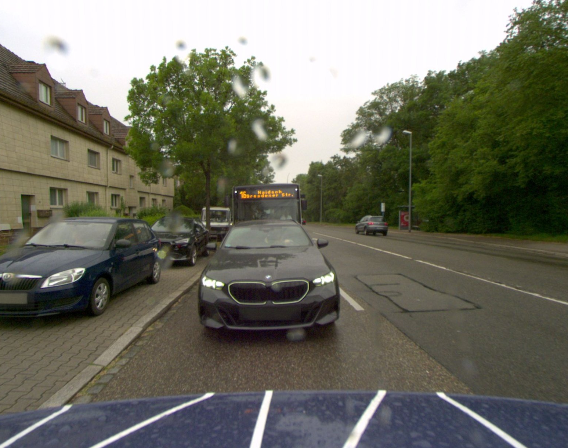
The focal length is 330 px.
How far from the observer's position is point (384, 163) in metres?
48.0

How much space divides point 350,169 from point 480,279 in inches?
2326

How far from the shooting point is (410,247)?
17780 millimetres

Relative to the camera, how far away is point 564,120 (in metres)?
14.8

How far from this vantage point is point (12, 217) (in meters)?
13.9

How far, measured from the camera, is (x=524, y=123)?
1613cm

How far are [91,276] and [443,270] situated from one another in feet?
30.4

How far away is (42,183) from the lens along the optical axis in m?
15.9

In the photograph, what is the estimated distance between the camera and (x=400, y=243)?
20.2 m

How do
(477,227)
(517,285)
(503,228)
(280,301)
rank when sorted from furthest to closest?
(477,227), (503,228), (517,285), (280,301)

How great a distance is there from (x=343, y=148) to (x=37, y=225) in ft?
152

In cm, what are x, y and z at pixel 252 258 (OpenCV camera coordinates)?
(-53, 54, 526)

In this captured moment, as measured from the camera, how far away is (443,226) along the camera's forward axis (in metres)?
32.0

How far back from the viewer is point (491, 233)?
90.9ft

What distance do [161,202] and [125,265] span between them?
106 feet

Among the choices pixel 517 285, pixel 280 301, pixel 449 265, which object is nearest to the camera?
pixel 280 301

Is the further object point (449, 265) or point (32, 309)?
point (449, 265)

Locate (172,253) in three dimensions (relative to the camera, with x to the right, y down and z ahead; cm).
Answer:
(-316, 84, 922)

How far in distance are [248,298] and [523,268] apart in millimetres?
10345

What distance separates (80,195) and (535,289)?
21444mm

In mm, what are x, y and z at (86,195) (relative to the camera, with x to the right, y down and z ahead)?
(-12255, -1748, 20054)

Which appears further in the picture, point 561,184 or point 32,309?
point 561,184
